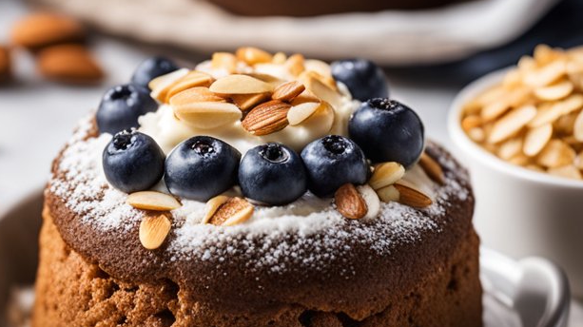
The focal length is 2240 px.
I need to know: is the blueberry at column 201, row 167 over 44 inches from the camera? Answer: no
i need the depth for the keto mug cake at column 255, row 240
Answer in inches. Answer: roughly 18.2 inches
What's the range from the camera to pixel column 96, row 200? Answer in inches. Answer: roughly 19.0 inches
From the camera, how far is pixel column 234, row 9? Answer in inches. Answer: roughly 27.6 inches
